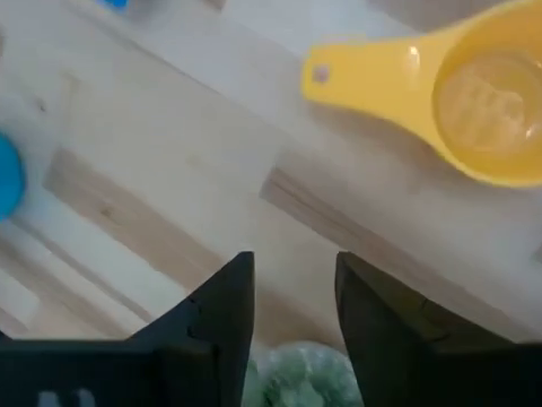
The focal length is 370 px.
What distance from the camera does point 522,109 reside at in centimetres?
20.2

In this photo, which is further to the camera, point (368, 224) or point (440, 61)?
point (368, 224)

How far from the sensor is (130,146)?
26.0 centimetres

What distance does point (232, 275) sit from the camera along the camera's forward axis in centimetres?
8.6

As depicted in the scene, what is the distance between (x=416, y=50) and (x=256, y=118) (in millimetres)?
104

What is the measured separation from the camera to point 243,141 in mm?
242

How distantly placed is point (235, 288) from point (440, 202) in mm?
183

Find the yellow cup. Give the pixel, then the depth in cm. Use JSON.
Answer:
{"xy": [489, 101], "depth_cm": 20.5}

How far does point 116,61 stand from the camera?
0.252 m

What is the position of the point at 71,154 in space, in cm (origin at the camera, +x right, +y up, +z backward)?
(-15.1, 3.7, -27.2)

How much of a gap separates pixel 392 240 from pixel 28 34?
296mm

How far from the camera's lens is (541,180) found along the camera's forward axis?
6.44 inches

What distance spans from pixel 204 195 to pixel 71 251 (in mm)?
125

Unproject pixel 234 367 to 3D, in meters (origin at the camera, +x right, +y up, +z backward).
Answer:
(-0.008, -0.034, -0.075)

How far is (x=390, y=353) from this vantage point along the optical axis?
0.071 metres

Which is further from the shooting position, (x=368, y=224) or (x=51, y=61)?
(x=51, y=61)

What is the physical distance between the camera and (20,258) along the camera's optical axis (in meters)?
0.298

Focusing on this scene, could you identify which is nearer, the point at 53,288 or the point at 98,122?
the point at 98,122
